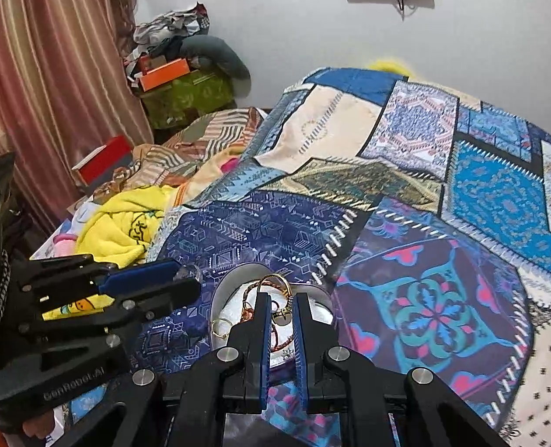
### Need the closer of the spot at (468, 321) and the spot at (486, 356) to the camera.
The spot at (486, 356).

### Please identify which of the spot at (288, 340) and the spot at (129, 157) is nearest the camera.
The spot at (288, 340).

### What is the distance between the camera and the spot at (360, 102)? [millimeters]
548 mm.

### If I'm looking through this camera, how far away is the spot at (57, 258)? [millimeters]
141 mm.

